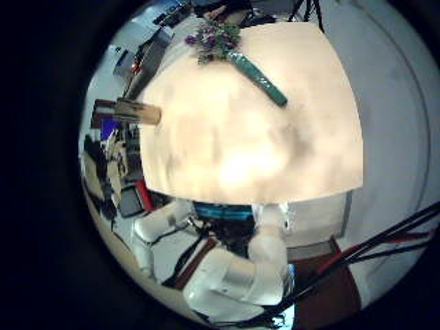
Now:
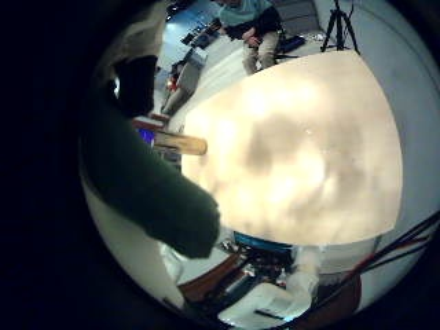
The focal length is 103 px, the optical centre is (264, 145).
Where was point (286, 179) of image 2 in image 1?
[235, 130]
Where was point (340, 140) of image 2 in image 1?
[287, 90]
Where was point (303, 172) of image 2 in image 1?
[251, 121]
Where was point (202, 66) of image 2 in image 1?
[168, 44]
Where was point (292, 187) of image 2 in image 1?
[241, 138]
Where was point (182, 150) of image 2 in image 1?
[138, 119]
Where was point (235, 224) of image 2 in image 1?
[192, 192]
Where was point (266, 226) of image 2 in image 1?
[220, 186]
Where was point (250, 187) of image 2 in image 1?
[201, 145]
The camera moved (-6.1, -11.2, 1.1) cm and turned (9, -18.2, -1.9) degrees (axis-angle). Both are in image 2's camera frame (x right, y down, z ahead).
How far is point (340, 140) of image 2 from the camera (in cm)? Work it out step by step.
Same point in image 1: (287, 90)
Lens distortion: too large to triangulate
Estimated depth ≈ 27.6 cm
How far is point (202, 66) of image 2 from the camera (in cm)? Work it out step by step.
Same point in image 1: (168, 44)
Lens distortion: too large to triangulate
Estimated depth ≈ 248.1 cm
